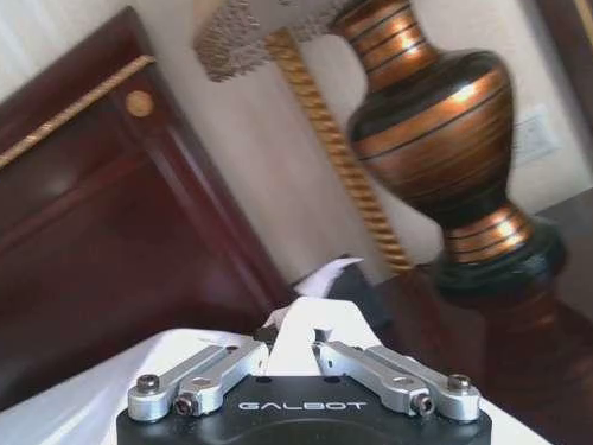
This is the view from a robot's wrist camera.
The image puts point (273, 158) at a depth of 109.4 centimetres.
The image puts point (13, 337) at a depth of 107.7 centimetres.
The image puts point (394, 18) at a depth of 68.6 centimetres.
